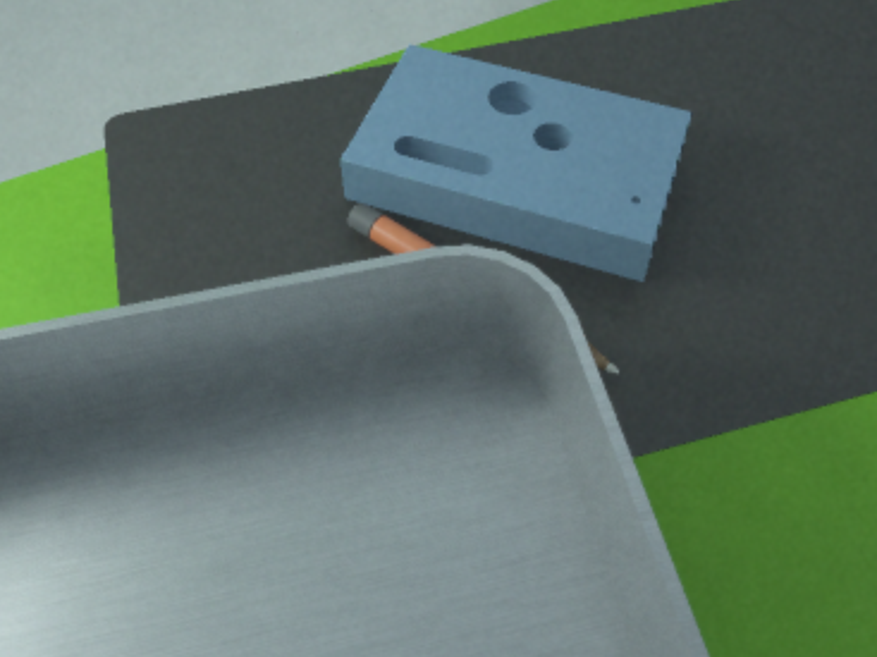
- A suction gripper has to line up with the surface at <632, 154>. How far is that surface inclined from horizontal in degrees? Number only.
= 0
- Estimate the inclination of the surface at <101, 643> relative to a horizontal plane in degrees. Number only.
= 0
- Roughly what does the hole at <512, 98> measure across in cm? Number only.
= 2.3
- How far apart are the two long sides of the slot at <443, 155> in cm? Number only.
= 1.2
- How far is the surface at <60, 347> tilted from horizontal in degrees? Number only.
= 90
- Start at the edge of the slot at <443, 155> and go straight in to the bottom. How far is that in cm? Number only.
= 1.4
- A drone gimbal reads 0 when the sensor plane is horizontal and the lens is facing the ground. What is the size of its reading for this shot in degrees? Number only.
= 34
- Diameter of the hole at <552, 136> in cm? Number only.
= 1.8
